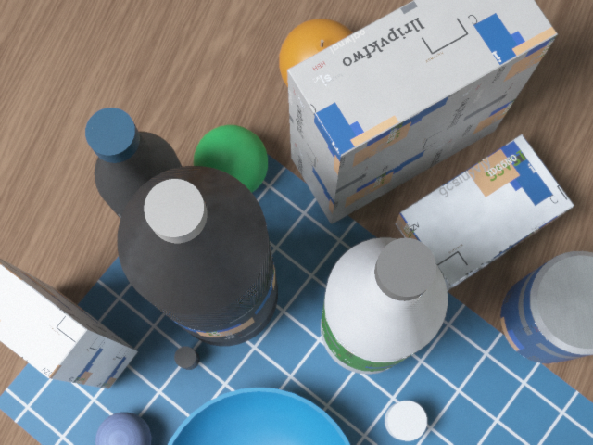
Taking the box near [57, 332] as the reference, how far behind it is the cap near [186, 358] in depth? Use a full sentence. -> Seen from the camera, the cap near [186, 358] lies further off than the box near [57, 332] by about 150 mm.
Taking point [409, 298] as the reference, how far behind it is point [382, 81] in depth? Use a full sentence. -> Seen from the camera, point [382, 81] lies further off than point [409, 298] by about 116 mm.
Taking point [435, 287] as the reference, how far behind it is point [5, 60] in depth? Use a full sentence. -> Seen from the camera, point [5, 60] lies further off than point [435, 287] by about 257 mm.
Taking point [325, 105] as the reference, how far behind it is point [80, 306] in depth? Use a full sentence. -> Seen from the camera, point [80, 306] lies further off than point [325, 105] by about 180 mm.
